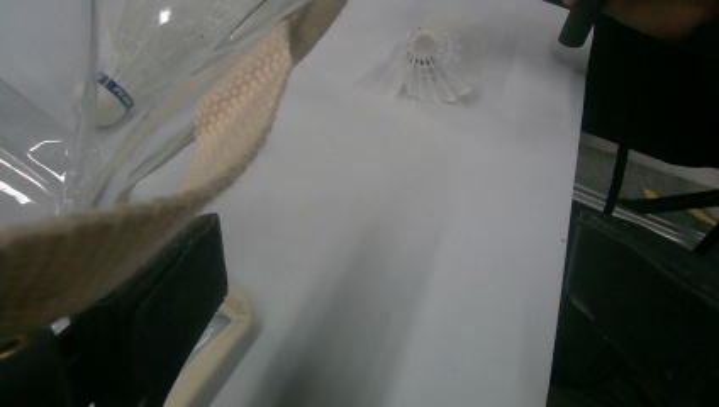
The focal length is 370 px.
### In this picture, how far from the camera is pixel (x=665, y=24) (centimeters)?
Approximately 31.2 cm.

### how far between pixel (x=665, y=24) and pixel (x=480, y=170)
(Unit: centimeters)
Approximately 23.8 cm.

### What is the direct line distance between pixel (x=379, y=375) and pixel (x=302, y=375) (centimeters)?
Approximately 3.0 cm.

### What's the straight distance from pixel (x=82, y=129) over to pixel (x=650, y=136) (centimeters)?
Approximately 183.1 cm.

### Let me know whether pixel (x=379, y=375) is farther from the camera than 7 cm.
Yes.

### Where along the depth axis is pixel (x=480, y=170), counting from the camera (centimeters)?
Approximately 23.5 cm.

